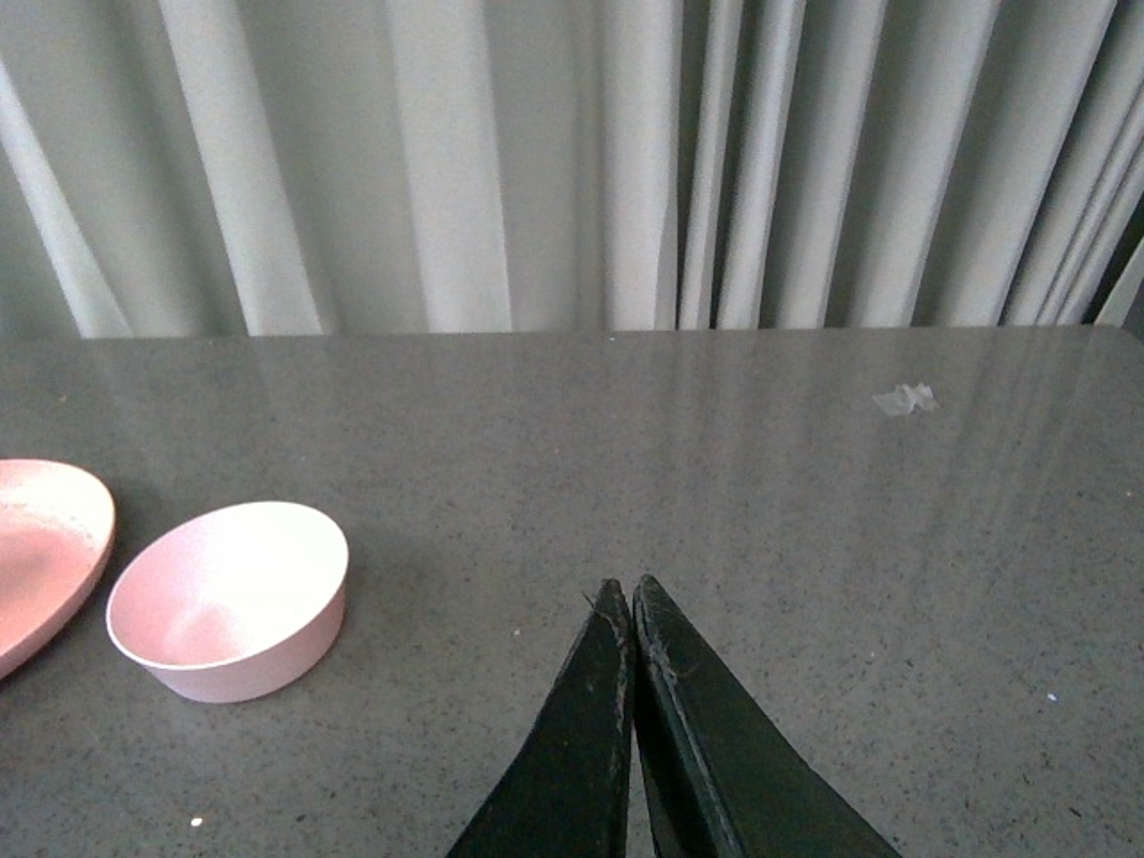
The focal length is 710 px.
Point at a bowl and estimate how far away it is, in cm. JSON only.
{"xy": [227, 606], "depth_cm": 41.1}
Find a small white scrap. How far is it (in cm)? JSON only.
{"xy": [900, 403], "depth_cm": 61.7}
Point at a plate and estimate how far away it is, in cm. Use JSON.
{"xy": [58, 510], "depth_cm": 47.8}
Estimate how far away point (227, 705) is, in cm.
35.9
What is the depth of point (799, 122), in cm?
61.0
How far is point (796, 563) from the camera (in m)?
0.445
